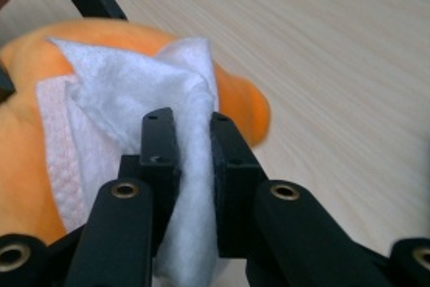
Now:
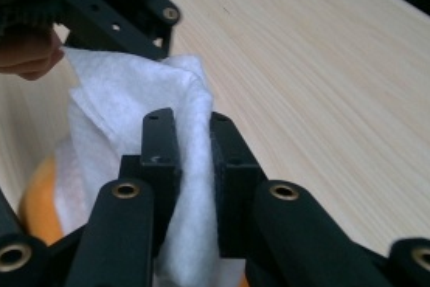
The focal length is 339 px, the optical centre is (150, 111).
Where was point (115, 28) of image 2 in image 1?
out of view
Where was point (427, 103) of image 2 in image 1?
[367, 15]
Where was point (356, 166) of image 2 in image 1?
[299, 74]
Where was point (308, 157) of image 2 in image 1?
[252, 72]
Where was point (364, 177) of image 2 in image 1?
[307, 82]
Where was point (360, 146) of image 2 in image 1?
[304, 58]
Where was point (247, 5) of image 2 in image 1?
out of view
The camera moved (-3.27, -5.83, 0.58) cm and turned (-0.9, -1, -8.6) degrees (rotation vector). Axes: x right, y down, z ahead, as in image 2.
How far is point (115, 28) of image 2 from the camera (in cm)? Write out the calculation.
Same point in image 1: out of view, so can't triangulate
Depth by eye: about 12.9 cm
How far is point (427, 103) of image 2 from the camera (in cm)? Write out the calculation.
Same point in image 1: (367, 15)
Lens distortion: small
Corrected for the turn = (367, 15) rotated by (0.9, 1, 8.6) degrees = (389, 43)
Parallax in y = 43 - 103 = -60 px
Pixels from centre = 43 - 111 = -68 px
Depth = (focal length * move down - pixels from centre * move ahead) / parallax = (339 * (-5.83) - (-68) * 0.58) / (-60) = (-1976.37 - (-39.44)) / (-60) = -1936.93 / (-60) = 32.3 cm
